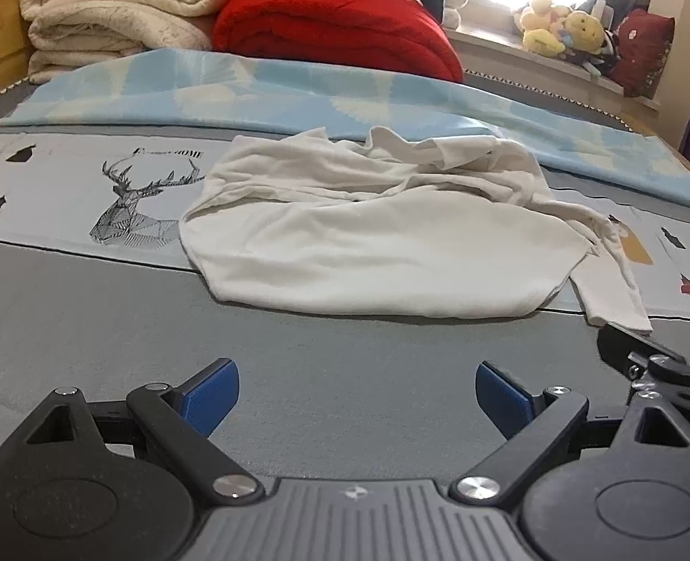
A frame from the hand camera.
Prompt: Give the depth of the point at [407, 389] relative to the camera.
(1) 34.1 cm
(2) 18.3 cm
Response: (1) 34.1 cm

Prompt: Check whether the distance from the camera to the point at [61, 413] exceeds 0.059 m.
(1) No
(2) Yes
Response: (2) Yes

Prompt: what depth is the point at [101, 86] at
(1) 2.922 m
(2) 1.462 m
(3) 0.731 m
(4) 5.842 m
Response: (3) 0.731 m

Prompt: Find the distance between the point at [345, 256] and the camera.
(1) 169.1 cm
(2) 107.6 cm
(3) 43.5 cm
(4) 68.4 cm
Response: (3) 43.5 cm

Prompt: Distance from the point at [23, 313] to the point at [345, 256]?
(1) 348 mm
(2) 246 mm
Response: (1) 348 mm

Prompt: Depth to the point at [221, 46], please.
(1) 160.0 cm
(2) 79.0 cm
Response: (2) 79.0 cm

